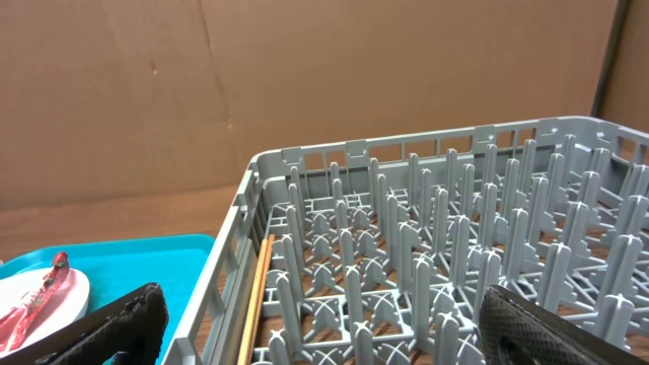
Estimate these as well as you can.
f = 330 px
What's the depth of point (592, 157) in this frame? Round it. 18in.
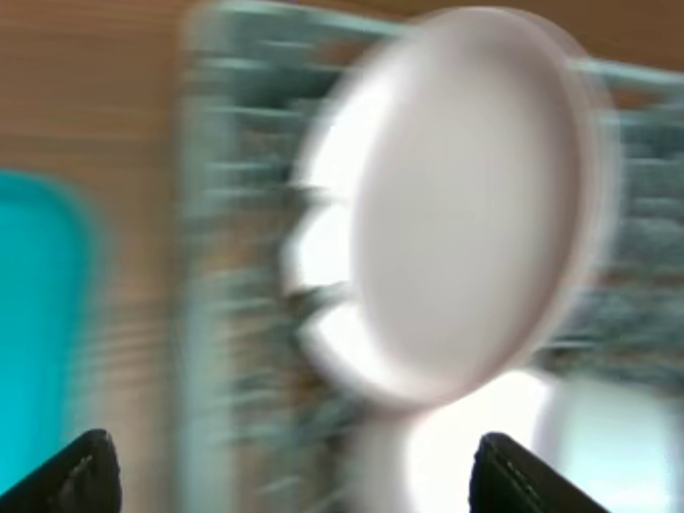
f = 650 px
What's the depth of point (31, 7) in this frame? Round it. 16in.
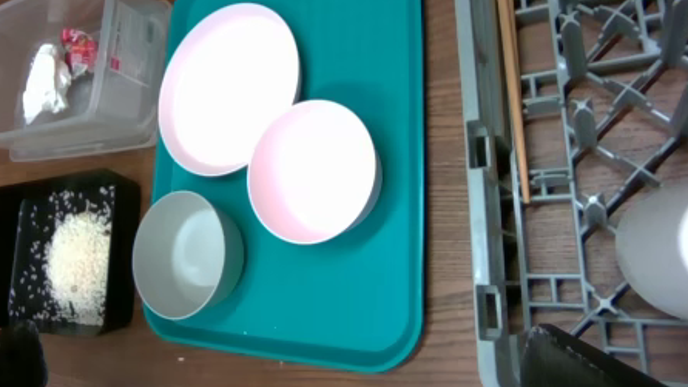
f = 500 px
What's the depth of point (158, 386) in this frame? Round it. 20in.
